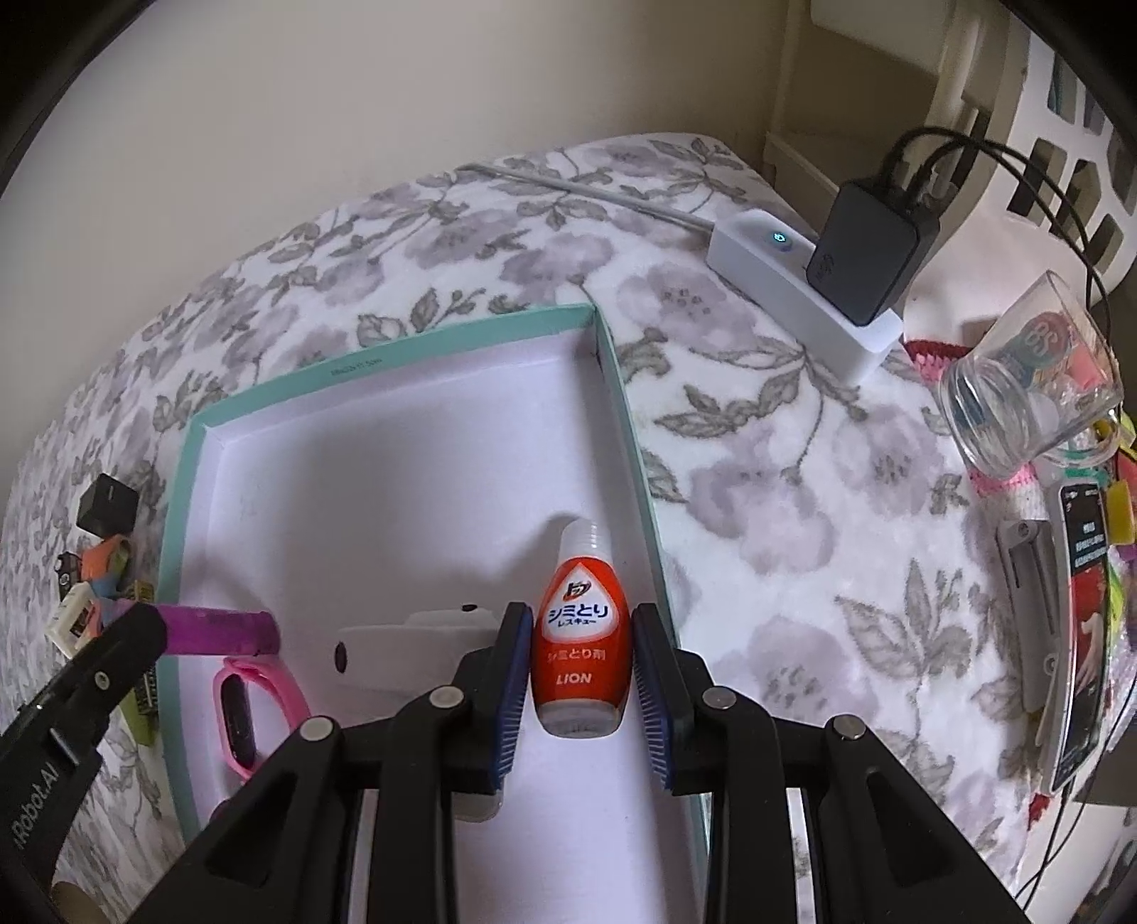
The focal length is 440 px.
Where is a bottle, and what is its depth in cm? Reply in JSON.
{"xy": [582, 640], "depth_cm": 10.7}
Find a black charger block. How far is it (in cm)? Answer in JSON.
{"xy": [874, 242], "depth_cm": 12.8}
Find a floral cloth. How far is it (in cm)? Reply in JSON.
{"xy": [831, 582], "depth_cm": 15.5}
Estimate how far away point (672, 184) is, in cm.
26.4
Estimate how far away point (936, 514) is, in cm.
16.0
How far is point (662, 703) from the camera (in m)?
0.08
